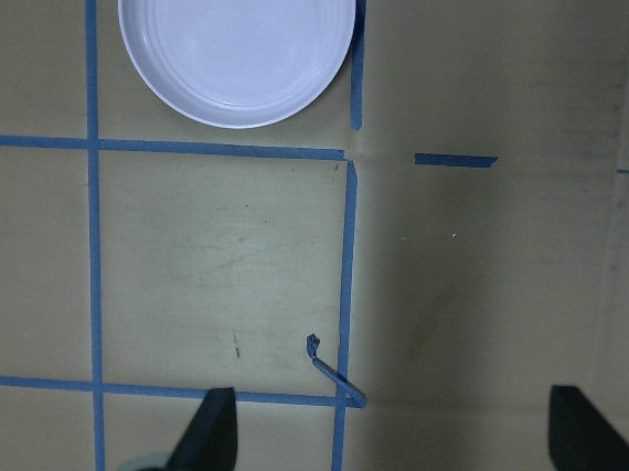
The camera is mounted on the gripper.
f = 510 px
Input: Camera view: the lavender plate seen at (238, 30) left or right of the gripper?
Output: Easy: left.
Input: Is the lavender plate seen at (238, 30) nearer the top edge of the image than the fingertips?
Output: Yes.
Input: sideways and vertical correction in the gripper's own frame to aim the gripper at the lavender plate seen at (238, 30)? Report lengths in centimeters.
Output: The gripper should go 11.6 centimeters left and 18.3 centimeters up.
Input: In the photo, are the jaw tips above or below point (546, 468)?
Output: In the photo, the jaw tips are above point (546, 468).
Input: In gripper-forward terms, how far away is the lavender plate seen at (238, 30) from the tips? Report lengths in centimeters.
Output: 30.9 centimeters in the pointing direction.
